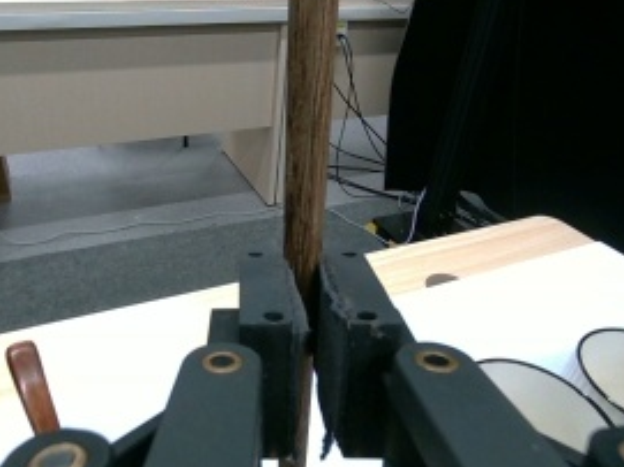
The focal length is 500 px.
Now determine: point <113, 10> or point <424, 376>, which is farther from the camera?
Answer: point <113, 10>
Find the depth of point <394, 456>. Report lengths in metres.
Answer: around 0.08 m
Let me know the depth of point <526, 203>. Report lengths in metres.
Answer: around 1.58 m
